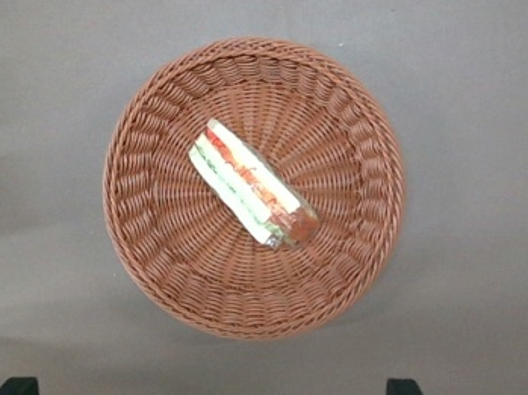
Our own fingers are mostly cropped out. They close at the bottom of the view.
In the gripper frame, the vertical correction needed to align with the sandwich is 0.4 cm up.
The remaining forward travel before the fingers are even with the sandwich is 36.1 cm.
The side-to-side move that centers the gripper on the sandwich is 0.7 cm to the right.
